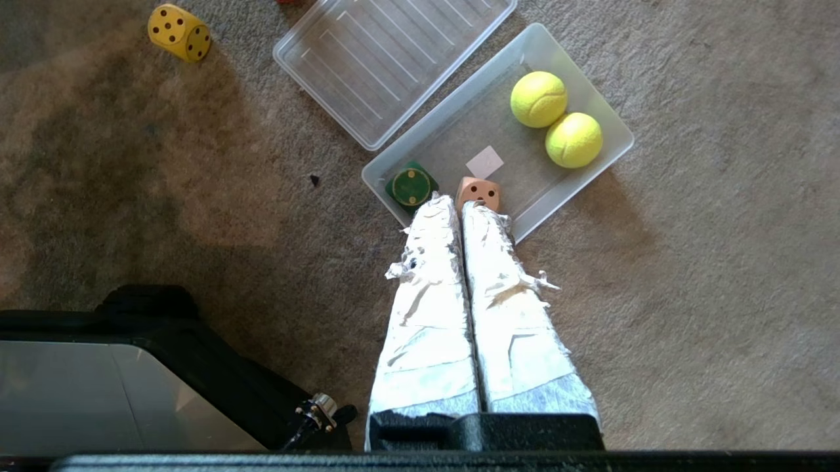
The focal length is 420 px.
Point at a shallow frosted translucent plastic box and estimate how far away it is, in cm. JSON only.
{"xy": [470, 123], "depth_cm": 56.0}
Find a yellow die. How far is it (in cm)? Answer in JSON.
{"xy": [179, 33], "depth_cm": 51.3}
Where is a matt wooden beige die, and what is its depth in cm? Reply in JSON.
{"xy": [476, 189], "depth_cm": 51.4}
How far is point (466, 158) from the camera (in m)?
0.562
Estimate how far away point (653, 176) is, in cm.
56.7
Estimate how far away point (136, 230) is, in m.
0.579
